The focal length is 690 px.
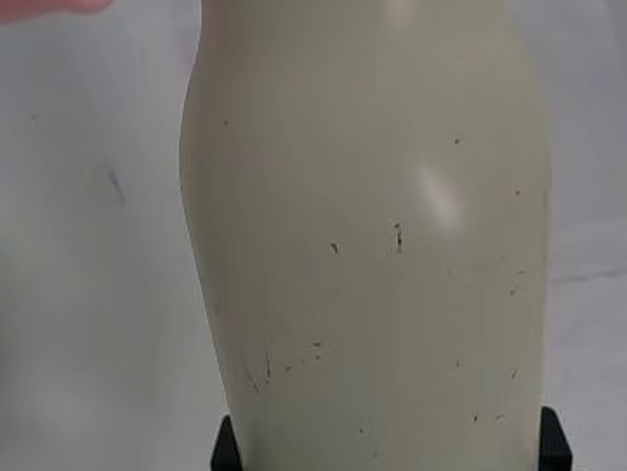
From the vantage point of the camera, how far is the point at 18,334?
21.3 cm

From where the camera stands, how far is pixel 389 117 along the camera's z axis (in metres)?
0.098

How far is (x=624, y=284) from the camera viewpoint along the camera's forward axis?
0.495 metres

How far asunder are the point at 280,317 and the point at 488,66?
53 millimetres

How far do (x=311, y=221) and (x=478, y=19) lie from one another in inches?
1.56

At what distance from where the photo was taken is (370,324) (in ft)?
0.371

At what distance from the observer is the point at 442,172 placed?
0.102 metres

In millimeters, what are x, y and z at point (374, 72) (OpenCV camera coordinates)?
(9, -23, 97)

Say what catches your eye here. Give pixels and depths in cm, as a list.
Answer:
- thermos [365,200]: 10.2 cm

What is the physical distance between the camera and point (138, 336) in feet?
0.953

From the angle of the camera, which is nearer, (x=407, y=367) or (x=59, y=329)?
(x=407, y=367)

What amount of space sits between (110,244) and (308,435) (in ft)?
0.599

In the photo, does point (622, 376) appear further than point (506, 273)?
Yes

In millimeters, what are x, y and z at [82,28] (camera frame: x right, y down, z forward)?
(-108, -97, 325)

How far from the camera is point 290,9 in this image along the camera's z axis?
9.6 centimetres

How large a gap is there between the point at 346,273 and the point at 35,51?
0.217 m

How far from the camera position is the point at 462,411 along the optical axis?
0.411ft

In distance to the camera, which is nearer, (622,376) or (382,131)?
(382,131)
